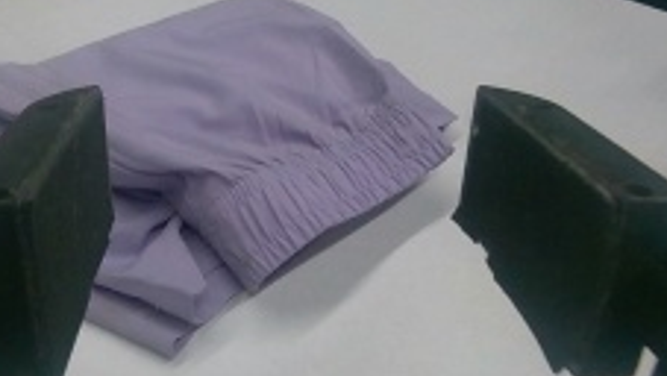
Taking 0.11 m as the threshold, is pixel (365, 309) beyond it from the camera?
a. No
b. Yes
b.
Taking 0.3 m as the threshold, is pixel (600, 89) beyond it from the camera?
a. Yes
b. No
a.
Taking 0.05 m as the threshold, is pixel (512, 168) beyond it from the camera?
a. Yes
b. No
a.
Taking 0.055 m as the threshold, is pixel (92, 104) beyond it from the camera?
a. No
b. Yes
b.
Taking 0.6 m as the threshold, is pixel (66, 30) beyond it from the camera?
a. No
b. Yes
a.
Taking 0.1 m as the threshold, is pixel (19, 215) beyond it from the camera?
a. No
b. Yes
a.
